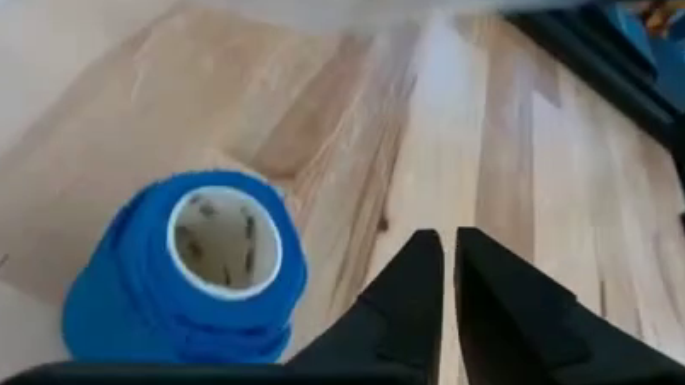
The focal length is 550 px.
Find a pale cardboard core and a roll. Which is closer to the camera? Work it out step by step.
Pale cardboard core: pixel (224, 234), depth ~ 14.9 cm
Roll: pixel (189, 287), depth ~ 12.5 cm
Compare the depths: 12.5 < 14.9
Closer: roll
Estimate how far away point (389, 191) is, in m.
0.268
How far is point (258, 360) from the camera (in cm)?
13.1
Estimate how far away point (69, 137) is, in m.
0.188
